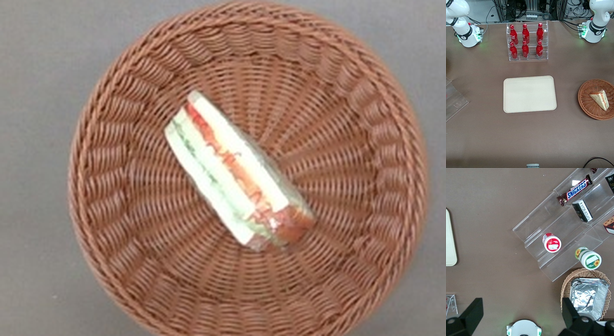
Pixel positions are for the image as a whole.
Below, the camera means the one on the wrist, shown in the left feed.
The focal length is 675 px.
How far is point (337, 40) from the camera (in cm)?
52.4
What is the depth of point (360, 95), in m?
0.553
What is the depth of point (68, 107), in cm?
59.4
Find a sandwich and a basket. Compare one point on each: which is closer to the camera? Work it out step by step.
Sandwich: pixel (236, 171), depth ≈ 50.6 cm
Basket: pixel (139, 240), depth ≈ 60.0 cm
Compare the depths: 50.6 < 60.0
Answer: sandwich
